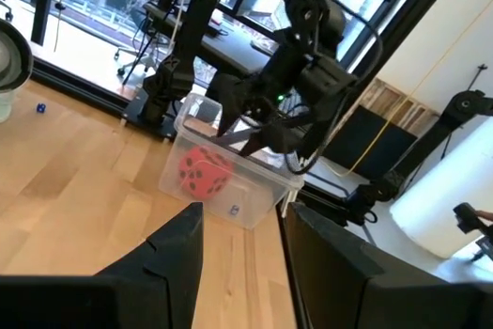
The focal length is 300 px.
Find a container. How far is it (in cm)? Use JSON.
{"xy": [239, 184], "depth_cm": 56.6}
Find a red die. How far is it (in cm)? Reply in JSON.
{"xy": [204, 167], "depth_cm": 55.1}
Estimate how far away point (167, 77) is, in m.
0.67
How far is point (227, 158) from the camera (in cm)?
53.3
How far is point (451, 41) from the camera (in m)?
3.08
